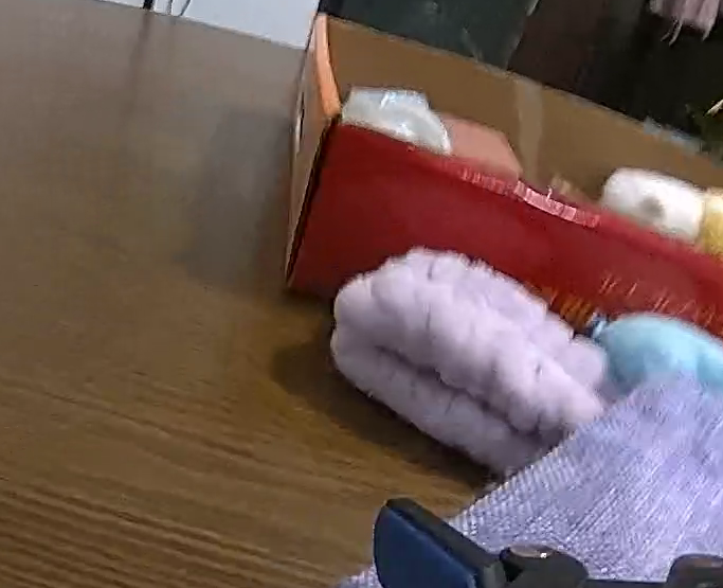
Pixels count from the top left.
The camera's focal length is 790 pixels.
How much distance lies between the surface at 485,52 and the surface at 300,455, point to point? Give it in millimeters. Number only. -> 2044
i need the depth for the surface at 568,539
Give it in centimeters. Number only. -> 17.4
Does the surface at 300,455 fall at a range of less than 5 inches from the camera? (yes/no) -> No
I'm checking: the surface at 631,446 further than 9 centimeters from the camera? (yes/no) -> Yes
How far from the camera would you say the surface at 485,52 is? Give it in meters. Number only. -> 2.106
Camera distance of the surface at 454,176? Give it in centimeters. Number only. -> 27.3
